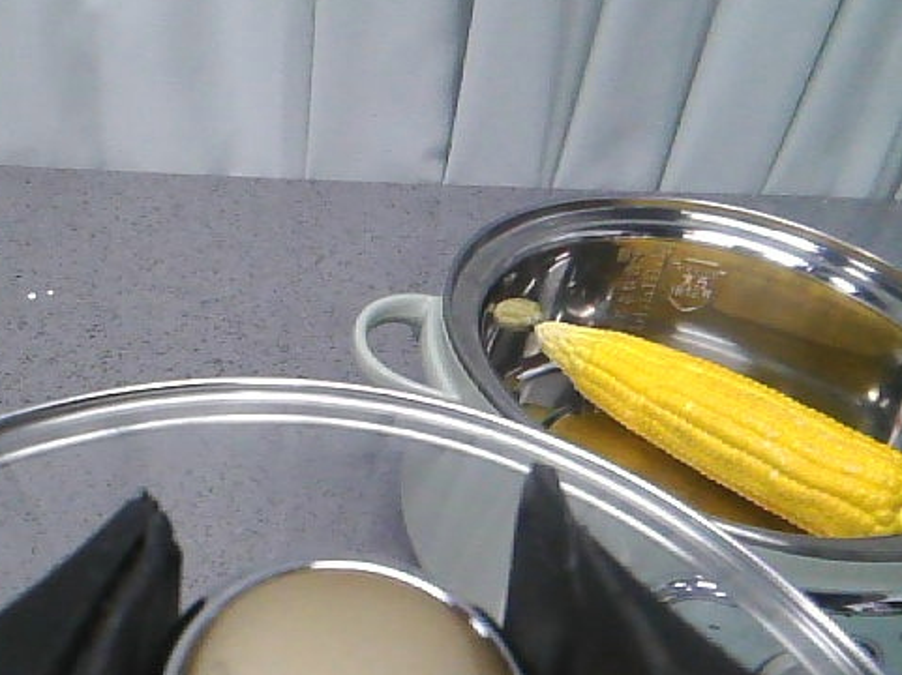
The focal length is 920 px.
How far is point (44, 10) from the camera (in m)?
0.657
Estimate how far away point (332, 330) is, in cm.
59.1
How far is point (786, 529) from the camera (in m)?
0.402
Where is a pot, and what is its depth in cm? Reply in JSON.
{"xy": [756, 293], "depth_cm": 46.5}
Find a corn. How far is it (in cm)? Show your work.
Pixel: (760, 443)
Endpoints: (703, 473), (750, 379)
Apparent size = sqrt((750 - 703)^2 + (473 - 379)^2) = 105 px
Real size: about 4.8 cm
Depth = focal length * real size / apparent size = 920 * 4.8 / 105 = 42.1 cm
